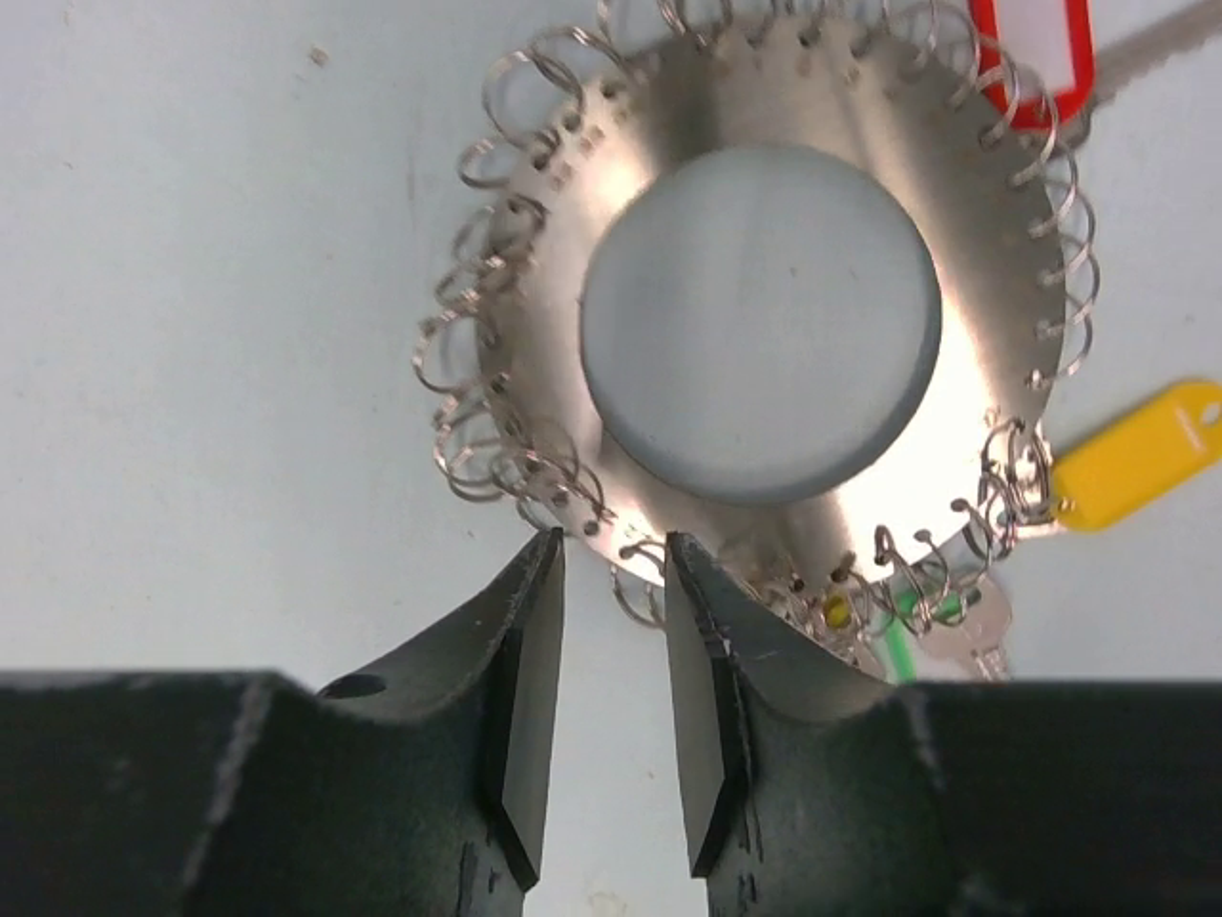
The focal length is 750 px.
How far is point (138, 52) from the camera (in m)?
0.184
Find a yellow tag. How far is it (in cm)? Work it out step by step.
Position in the image: (1169, 440)
Edges: (1119, 420), (1164, 491)
Span in pixels = √((1164 − 1119)² + (491 − 420)²) = 84 px
Actual span ≈ 2.1 cm
Depth = focal length × actual span ÷ span in pixels = 750 × 2.1 ÷ 84 = 18.8 cm
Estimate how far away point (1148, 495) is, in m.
0.186
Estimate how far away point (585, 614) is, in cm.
21.3
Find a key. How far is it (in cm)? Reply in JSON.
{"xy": [969, 644], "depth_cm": 20.4}
